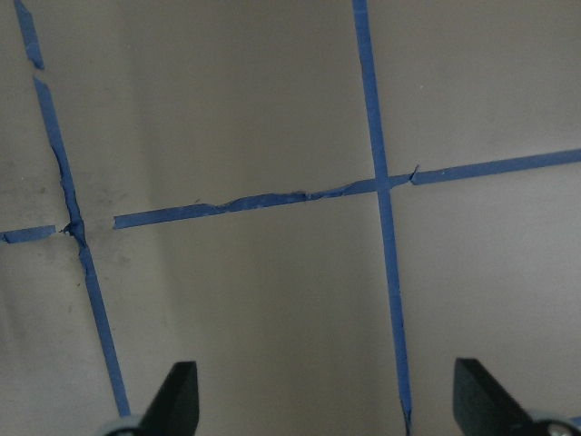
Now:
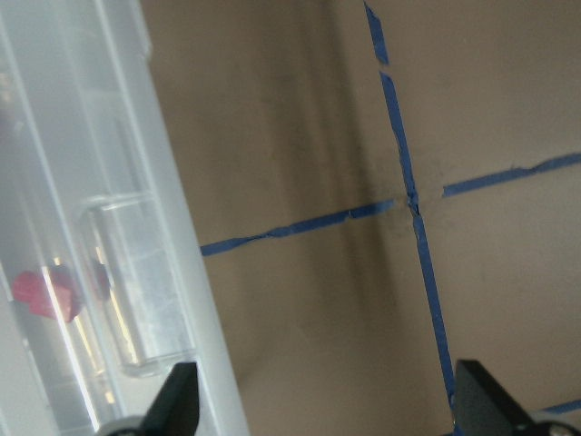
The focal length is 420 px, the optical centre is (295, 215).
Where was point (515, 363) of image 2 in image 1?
[202, 418]
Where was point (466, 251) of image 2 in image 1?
[142, 291]
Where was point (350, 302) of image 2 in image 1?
[10, 336]
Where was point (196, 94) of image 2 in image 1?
out of view
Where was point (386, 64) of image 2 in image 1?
[41, 69]
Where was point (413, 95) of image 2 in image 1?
[75, 109]
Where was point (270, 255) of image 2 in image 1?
out of view
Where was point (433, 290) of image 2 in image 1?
[105, 331]
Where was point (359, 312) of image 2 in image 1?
[20, 347]
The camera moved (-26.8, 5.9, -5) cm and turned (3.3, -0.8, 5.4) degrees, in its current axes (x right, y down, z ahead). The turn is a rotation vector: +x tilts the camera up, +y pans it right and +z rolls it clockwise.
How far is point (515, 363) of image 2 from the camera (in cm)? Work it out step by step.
Match in image 1: (202, 418)
Lens distortion: small
With the camera's turn undone = (202, 418) rotated by (-3.3, 0.8, -5.4) degrees = (227, 456)
Shift in x = 227 - 515 = -288 px
Pixels from centre = 227 - 295 = -68 px
Depth = (focal length * move right - pixels from centre * move ahead) / shift = (420 * (-26.8) - (-68) * (-5)) / (-288) = (-11256 - 340) / (-288) = -11596 / (-288) = 40.3 cm
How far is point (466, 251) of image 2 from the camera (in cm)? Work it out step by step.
Match in image 1: (142, 291)
Lens distortion: small
With the camera's turn undone = (142, 291) rotated by (-3.3, 0.8, -5.4) degrees = (156, 330)
Shift in x = 156 - 466 = -310 px
Pixels from centre = 156 - 295 = -139 px
Depth = (focal length * move right - pixels from centre * move ahead) / shift = (420 * (-26.8) - (-139) * (-5)) / (-310) = (-11256 - 695) / (-310) = -11951 / (-310) = 38.6 cm
